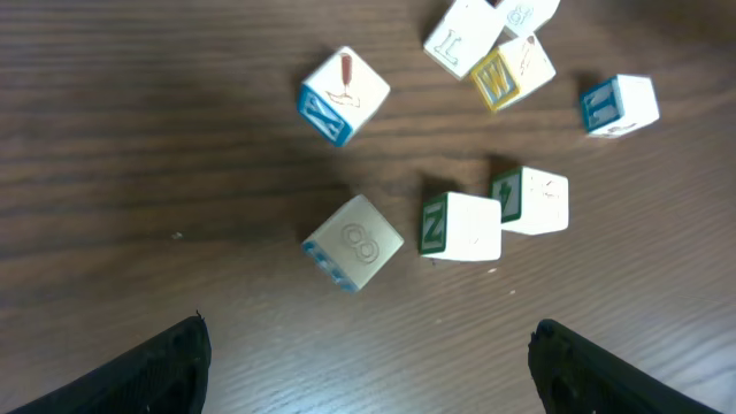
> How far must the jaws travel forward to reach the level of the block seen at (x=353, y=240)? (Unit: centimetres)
The fingertips would draw level with the block seen at (x=353, y=240) after a forward move of 6.7 centimetres.
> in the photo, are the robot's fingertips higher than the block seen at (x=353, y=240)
No.
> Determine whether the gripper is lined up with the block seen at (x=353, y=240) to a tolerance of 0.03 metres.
Yes
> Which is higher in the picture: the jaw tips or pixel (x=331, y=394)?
The jaw tips are higher in the picture.
